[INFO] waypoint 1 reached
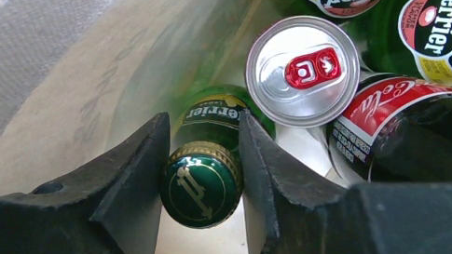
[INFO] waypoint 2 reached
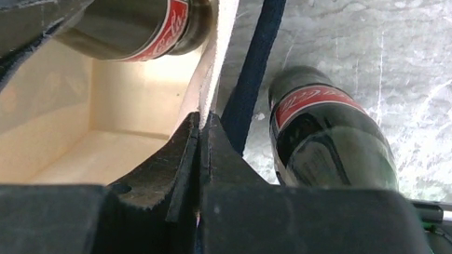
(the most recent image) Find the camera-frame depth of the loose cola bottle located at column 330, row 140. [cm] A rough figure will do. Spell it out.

Seventeen centimetres.

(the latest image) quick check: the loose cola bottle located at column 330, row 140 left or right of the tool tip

Right.

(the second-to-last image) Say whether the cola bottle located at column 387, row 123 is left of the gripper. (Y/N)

N.

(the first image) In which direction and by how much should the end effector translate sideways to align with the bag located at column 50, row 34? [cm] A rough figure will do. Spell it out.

Two centimetres to the left.

